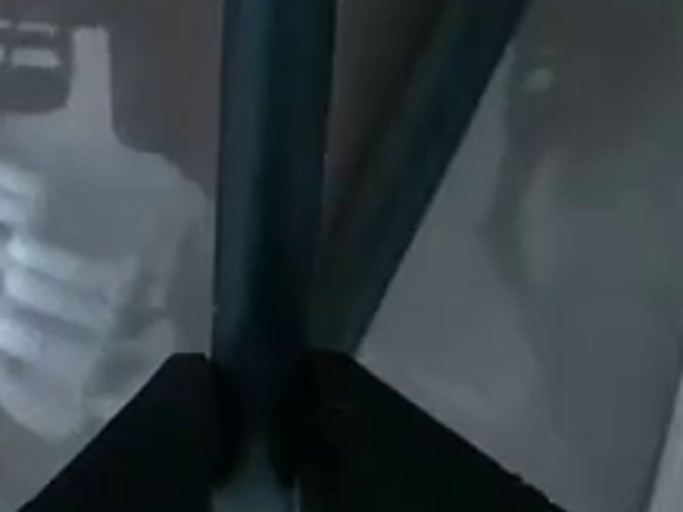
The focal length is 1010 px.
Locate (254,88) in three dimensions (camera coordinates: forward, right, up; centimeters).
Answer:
(9.3, -0.8, 1.5)

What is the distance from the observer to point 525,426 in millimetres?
158

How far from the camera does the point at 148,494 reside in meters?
0.070

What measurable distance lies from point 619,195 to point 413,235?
0.027 m

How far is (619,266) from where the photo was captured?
147 mm

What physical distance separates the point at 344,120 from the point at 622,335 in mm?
52

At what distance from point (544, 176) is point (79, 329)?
0.069 metres

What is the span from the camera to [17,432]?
0.506ft

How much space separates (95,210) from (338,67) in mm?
39

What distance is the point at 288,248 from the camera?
3.86 inches

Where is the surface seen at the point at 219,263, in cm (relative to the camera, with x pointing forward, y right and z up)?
(10.1, -1.2, -0.1)

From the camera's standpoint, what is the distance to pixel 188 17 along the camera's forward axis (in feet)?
0.415

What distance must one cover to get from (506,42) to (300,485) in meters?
0.062

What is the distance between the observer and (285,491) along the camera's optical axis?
0.350ft

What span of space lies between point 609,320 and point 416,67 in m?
0.047

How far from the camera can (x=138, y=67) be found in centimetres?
12.9

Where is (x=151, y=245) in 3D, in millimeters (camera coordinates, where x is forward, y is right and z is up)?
(141, -27, 2)

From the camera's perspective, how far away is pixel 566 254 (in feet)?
0.478
